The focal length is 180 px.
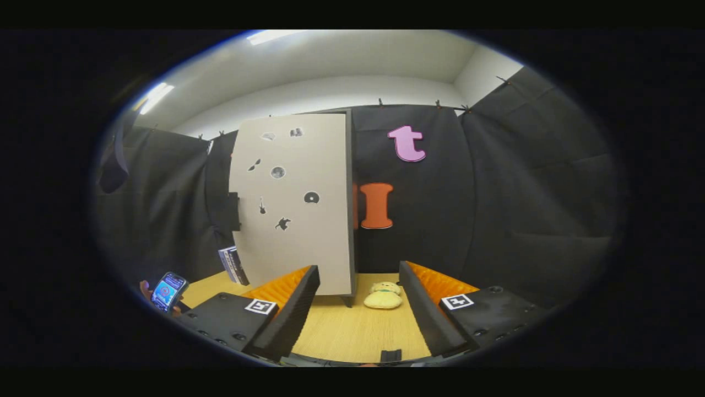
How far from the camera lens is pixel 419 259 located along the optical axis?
85.3 cm

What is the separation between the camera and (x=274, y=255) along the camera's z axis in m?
0.462

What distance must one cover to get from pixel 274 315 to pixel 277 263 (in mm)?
455

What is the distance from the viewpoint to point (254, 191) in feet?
1.463

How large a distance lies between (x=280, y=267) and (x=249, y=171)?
1.078 feet

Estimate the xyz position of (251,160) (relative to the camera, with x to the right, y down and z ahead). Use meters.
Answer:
(-0.302, -0.150, 0.441)

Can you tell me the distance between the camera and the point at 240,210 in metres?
0.446

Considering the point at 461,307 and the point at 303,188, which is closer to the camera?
the point at 461,307

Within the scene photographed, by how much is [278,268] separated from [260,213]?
0.625 ft

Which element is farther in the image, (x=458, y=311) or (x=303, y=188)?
(x=303, y=188)

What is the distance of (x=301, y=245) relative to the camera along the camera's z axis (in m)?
0.463

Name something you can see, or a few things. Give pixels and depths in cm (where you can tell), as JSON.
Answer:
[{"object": "wooden table", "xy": [352, 331]}, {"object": "tall pale cabinet", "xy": [292, 210], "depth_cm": 45.6}, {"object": "phone", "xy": [168, 290]}, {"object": "dark handle", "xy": [233, 210]}, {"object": "small yellow plush toy", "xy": [384, 296]}]

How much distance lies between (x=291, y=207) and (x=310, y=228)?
0.084 metres

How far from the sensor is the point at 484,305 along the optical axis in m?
0.061

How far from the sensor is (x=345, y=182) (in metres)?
0.459

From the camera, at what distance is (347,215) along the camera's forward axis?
1.527 ft

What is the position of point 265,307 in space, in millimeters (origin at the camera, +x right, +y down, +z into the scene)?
(-47, 60, 69)
